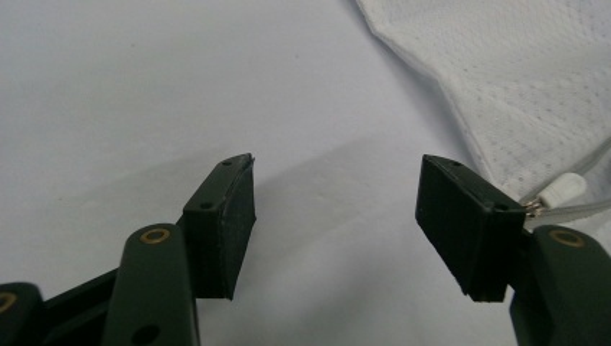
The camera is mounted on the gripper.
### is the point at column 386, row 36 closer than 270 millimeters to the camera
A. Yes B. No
A. Yes

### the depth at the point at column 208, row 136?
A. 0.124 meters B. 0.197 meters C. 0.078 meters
A. 0.124 meters

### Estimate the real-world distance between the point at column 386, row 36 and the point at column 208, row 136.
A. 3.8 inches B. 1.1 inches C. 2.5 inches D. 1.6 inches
A. 3.8 inches

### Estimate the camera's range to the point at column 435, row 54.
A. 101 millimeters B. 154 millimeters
B. 154 millimeters

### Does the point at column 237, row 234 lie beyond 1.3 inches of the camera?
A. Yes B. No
A. Yes

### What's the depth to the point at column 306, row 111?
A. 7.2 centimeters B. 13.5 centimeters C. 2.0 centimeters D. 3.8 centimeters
B. 13.5 centimeters

